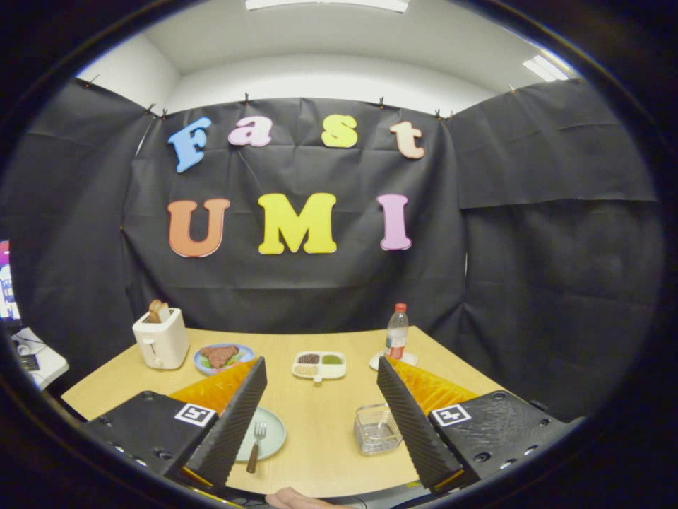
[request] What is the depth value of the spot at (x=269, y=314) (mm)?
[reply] 957mm
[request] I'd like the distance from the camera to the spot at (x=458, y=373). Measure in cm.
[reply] 50.3cm
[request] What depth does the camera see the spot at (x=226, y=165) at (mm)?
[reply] 862mm
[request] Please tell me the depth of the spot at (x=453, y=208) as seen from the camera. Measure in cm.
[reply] 100.6cm
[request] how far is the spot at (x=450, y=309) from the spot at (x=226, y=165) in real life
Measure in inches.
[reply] 52.9in
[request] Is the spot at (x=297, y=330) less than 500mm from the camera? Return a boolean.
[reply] false
